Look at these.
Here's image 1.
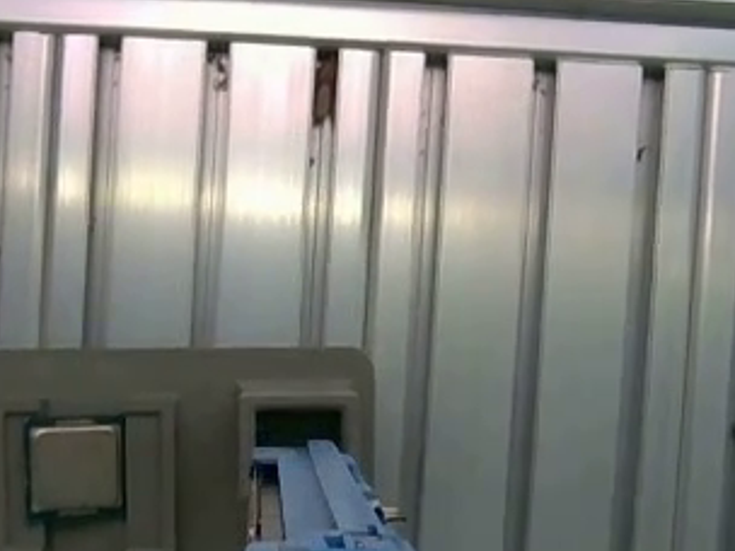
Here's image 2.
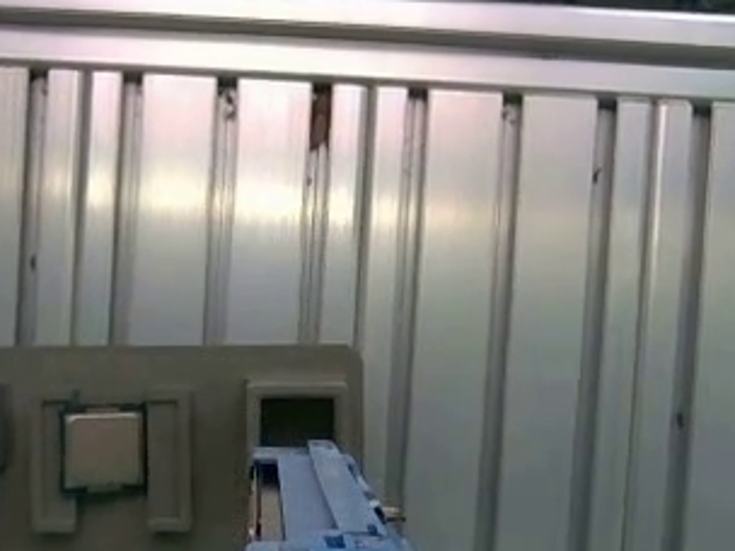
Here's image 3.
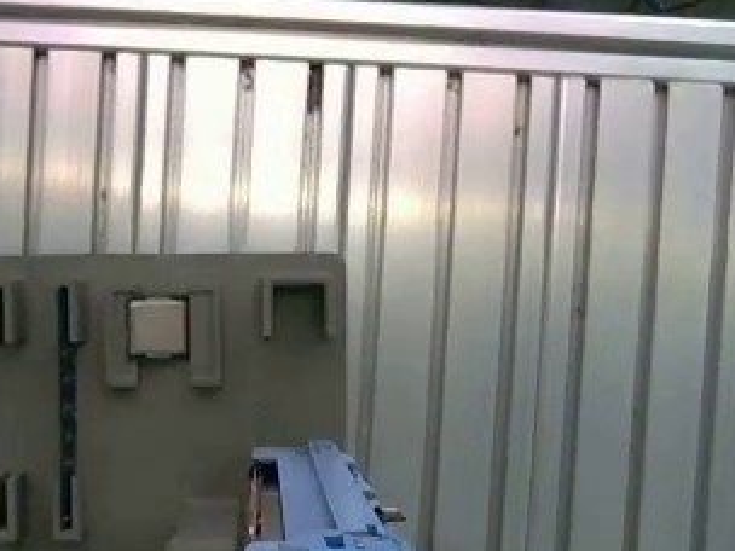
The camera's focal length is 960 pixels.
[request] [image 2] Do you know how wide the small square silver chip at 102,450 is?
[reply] About 3.2 cm
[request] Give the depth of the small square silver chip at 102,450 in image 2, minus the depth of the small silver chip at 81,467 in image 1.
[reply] 5.2 cm
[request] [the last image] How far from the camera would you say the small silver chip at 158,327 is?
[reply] About 54.1 cm
